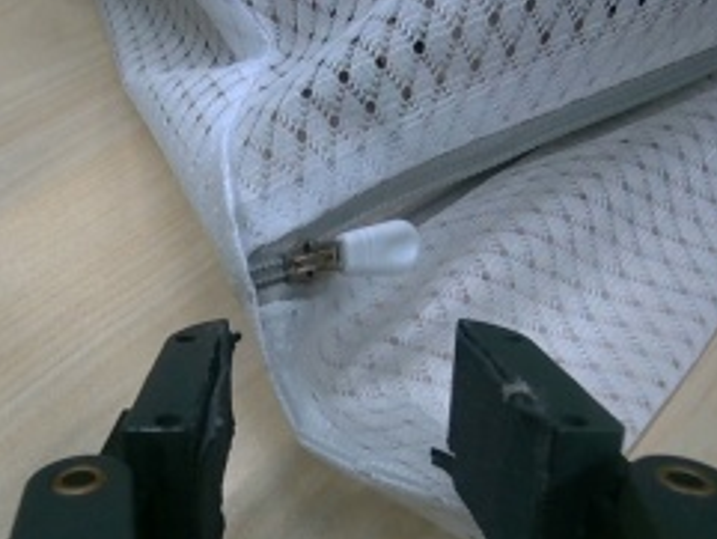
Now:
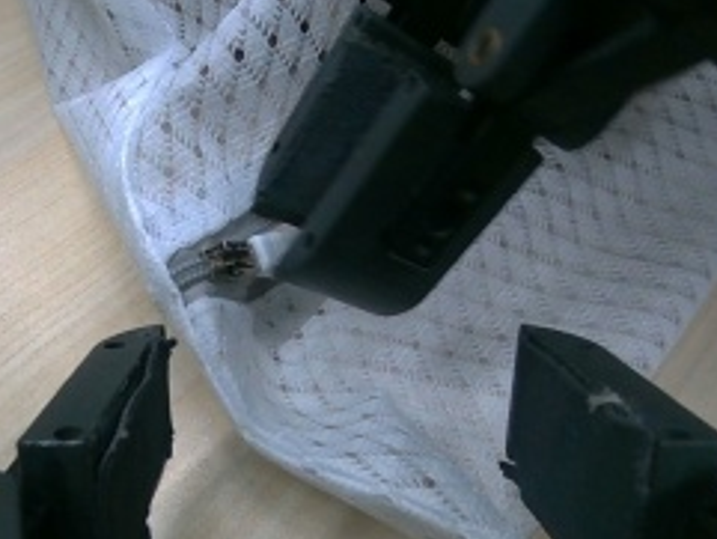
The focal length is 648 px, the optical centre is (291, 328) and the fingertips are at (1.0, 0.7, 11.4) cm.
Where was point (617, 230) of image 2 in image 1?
[632, 257]
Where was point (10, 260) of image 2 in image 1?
[67, 264]
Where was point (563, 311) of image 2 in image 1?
[581, 329]
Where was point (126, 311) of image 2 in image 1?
[178, 315]
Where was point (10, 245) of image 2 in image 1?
[67, 250]
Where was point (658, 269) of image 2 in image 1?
[668, 294]
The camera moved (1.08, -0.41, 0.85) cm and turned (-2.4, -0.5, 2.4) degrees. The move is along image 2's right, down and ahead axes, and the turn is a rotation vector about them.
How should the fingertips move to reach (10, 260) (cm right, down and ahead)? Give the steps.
Match in image 1: (67, 264)
Lens distortion: small
Without the rotation = (67, 264) rotated by (2.4, 0.5, -2.4) degrees = (69, 246)
Parallax in x = 69 − 10 = 59 px
Pixels from centre = 69 − 291 = -222 px
Depth = (focal length × move right − pixels from centre × move ahead) / parallax = (648 × 1.08 − (-222) × 0.85) / 59 = (699.84 − (-188.7)) / 59 = 888.54 / 59 = 15.1 cm
Right of the camera = (x − centre x) × depth / focal length = (10 − 291) × 15.1 / 648 = -6.5 cm
Down from the camera = (y − centre y) × depth / focal length = (260 − 328) × 15.1 / 648 = -1.6 cm
Offset = (right, down, depth) − fingertips = (-6.5, -1.6, 15.1) − (1.0, 0.7, 11.4) = (-7.5, -2.3, 3.7) cm
Between the fingers? no
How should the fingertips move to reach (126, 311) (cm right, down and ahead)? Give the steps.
Match in image 1: (178, 315)
Lens distortion: small
Without the rotation = (178, 315) rotated by (2.4, 0.5, -2.4) degrees = (183, 292)
Parallax in x = 183 − 126 = 57 px
Pixels from centre = 183 − 291 = -108 px
Depth = (focal length × move right − pixels from centre × move ahead) / parallax = (648 × 1.08 − (-108) × 0.85) / 57 = (699.84 − (-91.8)) / 57 = 791.64 / 57 = 13.9 cm
Right of the camera = (x − centre x) × depth / focal length = (126 − 291) × 13.9 / 648 = -3.5 cm
Down from the camera = (y − centre y) × depth / focal length = (311 − 328) × 13.9 / 648 = -0.4 cm
Offset = (right, down, depth) − fingertips = (-3.5, -0.4, 13.9) − (1.0, 0.7, 11.4) = (-4.5, -1.1, 2.5) cm
Between the fingers? no
